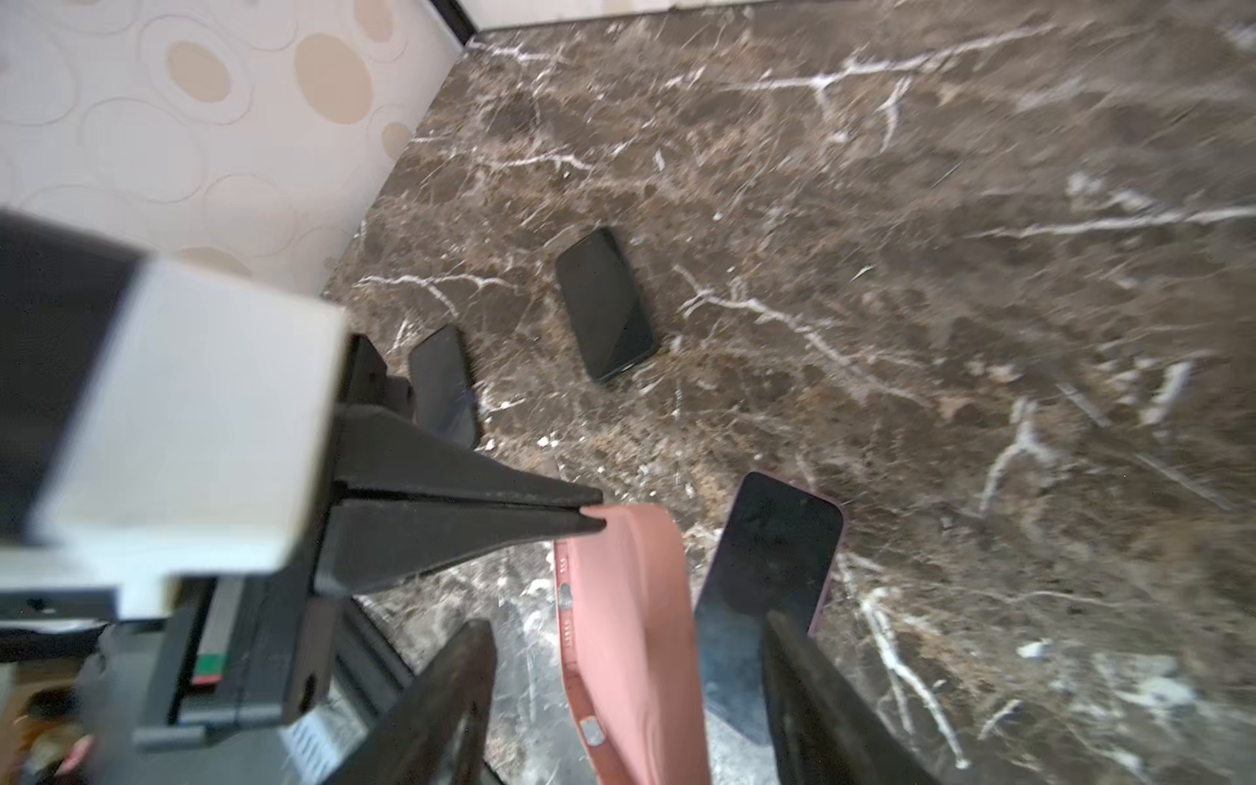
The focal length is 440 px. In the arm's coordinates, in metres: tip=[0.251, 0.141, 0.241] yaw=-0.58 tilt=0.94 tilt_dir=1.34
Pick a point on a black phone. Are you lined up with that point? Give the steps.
Black phone: pixel (617, 339)
Spot straight below the gripper: (672, 625)
Error right in the picture: about -0.110 m
Error up in the picture: about 0.202 m
Picture right, in the arm's axes = (cos(yaw), sin(yaw)) = (cos(-0.58), sin(-0.58)) = (0.836, -0.548)
Picture up, in the arm's axes = (-sin(yaw), cos(yaw)) = (0.548, 0.836)
Move = error right * picture right + error up * picture up = -0.110 * (0.836, -0.548) + 0.202 * (0.548, 0.836) = (0.019, 0.229) m
Target = tip + move = (0.251, 0.141) + (0.019, 0.229) = (0.270, 0.370) m
Distance to move = sqrt(0.019^2 + 0.229^2) = 0.230 m
Lined up (within 0.02 m)? 0.230 >= 0.02, so no
